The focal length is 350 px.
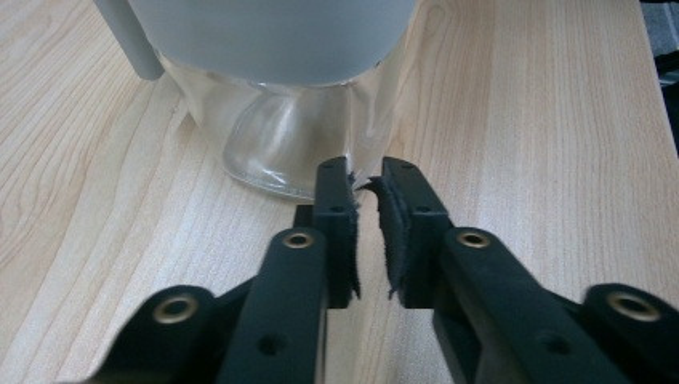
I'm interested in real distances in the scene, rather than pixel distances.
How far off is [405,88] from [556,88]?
0.252 feet

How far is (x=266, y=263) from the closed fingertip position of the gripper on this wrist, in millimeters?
51

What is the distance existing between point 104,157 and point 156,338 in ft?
0.474

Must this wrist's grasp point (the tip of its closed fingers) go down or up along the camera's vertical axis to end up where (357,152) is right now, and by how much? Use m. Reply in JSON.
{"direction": "up", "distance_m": 0.020}

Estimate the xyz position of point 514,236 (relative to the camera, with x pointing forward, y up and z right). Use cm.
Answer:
(13.9, -1.8, 7.0)

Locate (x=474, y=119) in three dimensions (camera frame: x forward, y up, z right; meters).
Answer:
(0.169, 0.036, 0.066)

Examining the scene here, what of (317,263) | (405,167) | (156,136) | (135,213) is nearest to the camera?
(317,263)

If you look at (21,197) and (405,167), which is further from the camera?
(21,197)

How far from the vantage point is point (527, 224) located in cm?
14.1

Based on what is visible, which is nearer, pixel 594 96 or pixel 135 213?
pixel 135 213

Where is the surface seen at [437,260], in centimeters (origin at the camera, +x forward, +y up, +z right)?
(8.0, -1.6, 2.3)

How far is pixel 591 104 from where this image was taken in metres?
0.171

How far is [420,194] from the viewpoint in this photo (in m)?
0.088

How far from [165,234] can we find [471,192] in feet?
0.429

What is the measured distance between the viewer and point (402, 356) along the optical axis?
4.70 inches

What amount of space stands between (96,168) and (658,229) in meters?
0.245

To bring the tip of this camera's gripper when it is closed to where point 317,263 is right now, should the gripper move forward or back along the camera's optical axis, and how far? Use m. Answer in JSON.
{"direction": "back", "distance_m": 0.043}

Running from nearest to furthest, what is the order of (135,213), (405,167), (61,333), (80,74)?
(405,167)
(61,333)
(135,213)
(80,74)

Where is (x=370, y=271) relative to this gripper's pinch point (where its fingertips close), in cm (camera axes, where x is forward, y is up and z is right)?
(2.3, -2.9, 0.2)

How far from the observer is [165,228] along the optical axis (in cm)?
14.6

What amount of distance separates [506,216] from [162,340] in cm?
13.2

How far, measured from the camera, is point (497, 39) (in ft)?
0.646

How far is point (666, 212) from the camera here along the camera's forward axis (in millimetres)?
142

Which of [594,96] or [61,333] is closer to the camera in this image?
[61,333]

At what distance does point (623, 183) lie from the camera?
149mm

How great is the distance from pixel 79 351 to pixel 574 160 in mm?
214

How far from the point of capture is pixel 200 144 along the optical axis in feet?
0.551
